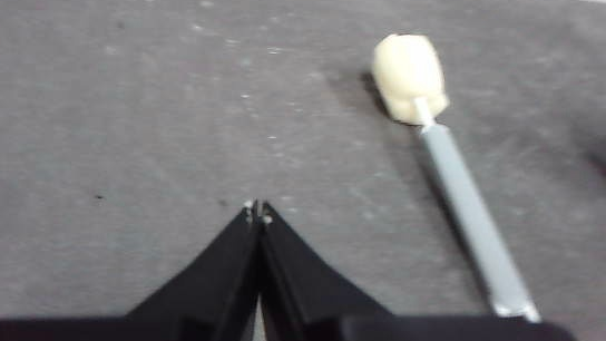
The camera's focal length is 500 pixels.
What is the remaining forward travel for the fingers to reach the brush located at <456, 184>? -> About 18.3 cm along the axis.
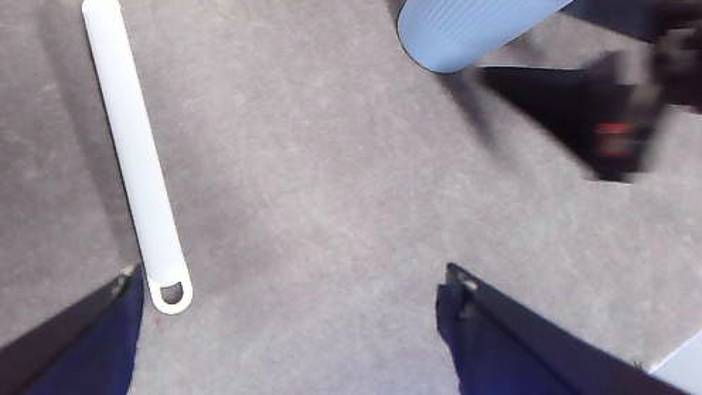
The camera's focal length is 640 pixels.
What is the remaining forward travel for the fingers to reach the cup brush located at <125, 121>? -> About 19.4 cm along the axis.
